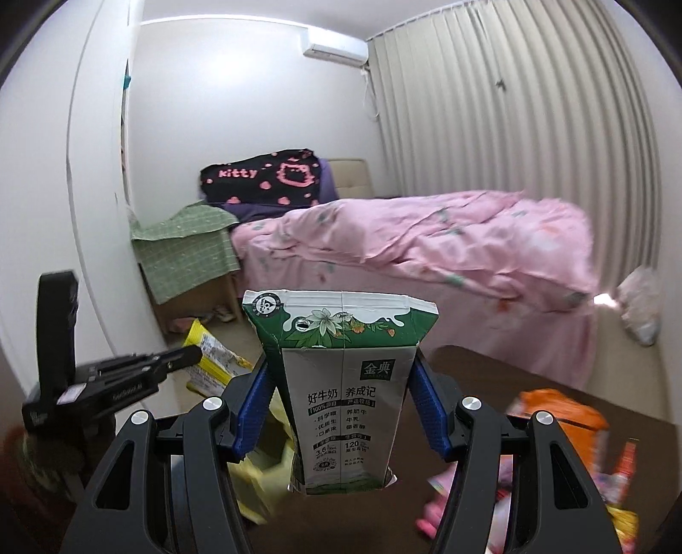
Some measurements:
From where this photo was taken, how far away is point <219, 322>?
1761 mm.

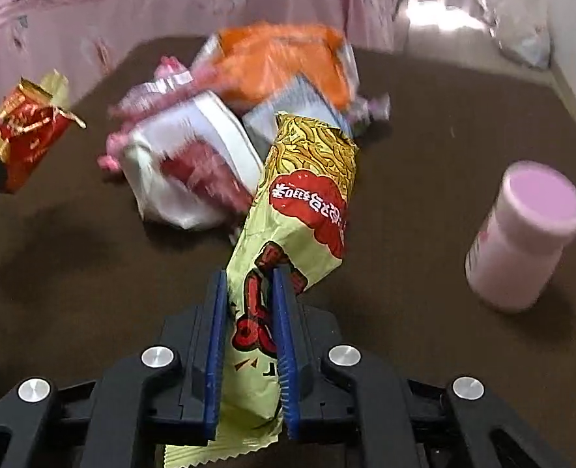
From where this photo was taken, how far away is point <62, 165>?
298 mm.

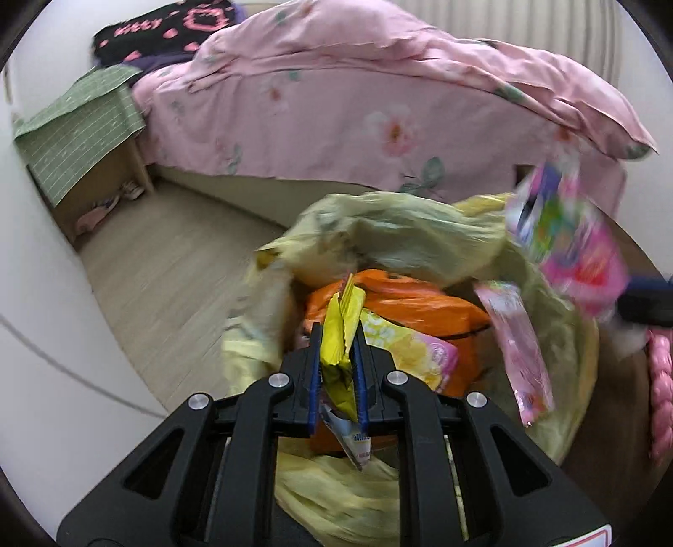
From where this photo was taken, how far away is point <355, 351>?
95 mm.

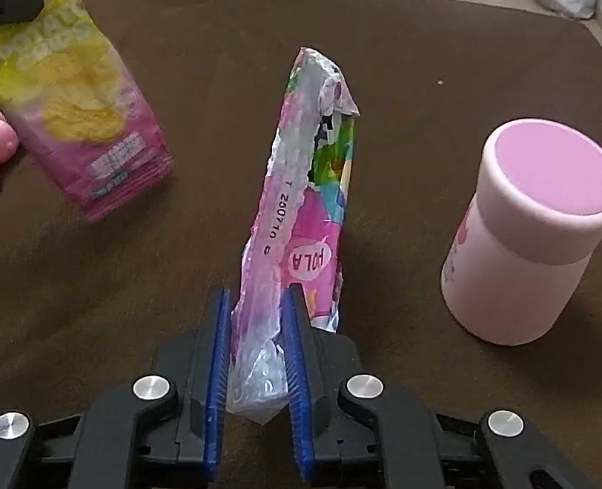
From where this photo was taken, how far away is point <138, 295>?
178 mm.

